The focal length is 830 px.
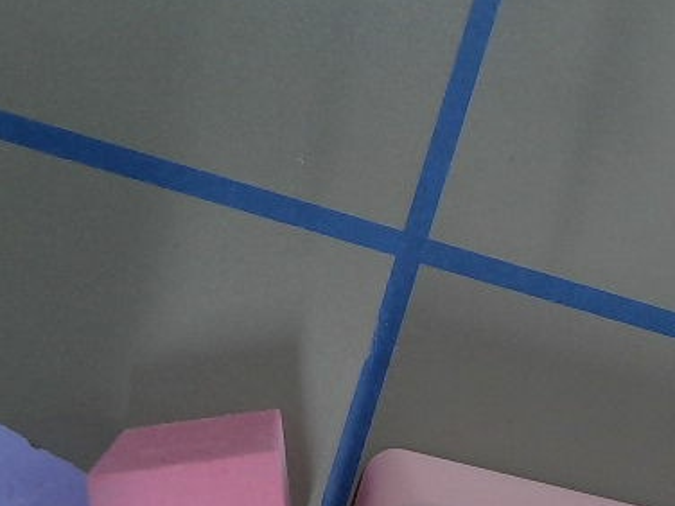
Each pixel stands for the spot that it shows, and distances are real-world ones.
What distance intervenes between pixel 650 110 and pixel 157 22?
189mm

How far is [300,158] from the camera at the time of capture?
31.6 centimetres

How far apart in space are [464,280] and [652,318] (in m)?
0.079

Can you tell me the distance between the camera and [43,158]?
311 millimetres

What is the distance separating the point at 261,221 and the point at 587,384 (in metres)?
0.145

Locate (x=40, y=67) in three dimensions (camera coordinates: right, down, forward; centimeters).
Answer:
(-10.6, -6.6, 30.9)

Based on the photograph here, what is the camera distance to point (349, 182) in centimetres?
31.7

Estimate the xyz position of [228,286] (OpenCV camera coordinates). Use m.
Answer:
(-0.041, 0.013, 0.316)

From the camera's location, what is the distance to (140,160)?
1.025 ft

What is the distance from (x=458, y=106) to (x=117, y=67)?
126mm

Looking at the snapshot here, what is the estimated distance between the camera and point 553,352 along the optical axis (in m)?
0.325

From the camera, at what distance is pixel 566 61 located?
12.57 inches

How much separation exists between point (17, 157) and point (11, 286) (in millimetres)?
47

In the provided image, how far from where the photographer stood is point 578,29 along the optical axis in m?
0.319

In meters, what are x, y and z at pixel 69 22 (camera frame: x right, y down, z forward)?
(-0.095, -0.082, 0.309)

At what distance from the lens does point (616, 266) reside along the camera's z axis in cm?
32.4

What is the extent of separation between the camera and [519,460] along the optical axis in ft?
1.070

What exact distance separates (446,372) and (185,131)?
0.441 ft
